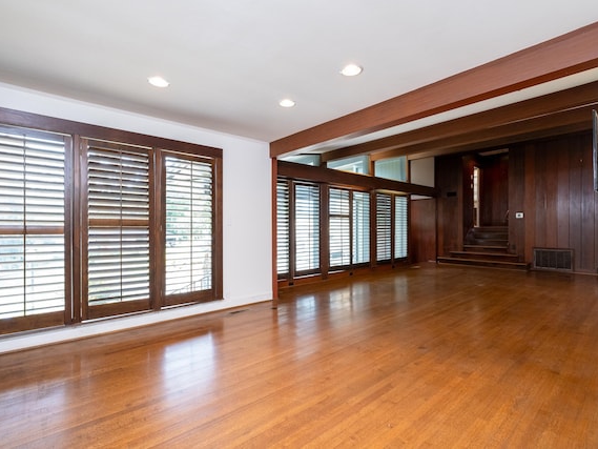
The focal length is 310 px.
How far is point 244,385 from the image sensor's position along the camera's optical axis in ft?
7.63

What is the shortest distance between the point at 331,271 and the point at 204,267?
10.6 feet

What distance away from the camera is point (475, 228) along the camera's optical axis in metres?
9.98

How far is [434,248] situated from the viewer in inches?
383

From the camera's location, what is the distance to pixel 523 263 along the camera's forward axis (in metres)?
7.92

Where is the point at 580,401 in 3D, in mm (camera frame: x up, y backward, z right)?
(-1172, -2065, 1870)

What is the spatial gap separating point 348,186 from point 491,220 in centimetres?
668

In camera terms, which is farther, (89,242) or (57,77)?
(89,242)

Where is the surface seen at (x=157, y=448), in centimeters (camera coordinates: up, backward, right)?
(-119, -166, -76)

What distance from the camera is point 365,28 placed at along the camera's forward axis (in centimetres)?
215

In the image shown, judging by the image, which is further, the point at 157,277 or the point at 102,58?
the point at 157,277

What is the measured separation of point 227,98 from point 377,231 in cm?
577

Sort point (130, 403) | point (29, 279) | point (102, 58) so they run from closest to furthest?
1. point (130, 403)
2. point (102, 58)
3. point (29, 279)

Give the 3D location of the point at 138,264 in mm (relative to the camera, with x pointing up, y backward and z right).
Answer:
(-478, -3714, -1922)

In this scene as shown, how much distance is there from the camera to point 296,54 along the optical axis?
2465mm

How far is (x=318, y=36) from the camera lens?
222 centimetres

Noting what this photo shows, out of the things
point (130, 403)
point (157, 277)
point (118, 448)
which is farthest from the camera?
point (157, 277)

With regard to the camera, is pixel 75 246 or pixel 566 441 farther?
pixel 75 246

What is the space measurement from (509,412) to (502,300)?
135 inches

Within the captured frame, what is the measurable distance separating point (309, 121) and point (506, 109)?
9.01ft

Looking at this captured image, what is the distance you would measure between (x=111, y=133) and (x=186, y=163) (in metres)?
0.90

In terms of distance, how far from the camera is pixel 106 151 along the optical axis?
3.51 metres

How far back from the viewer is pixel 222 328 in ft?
12.1
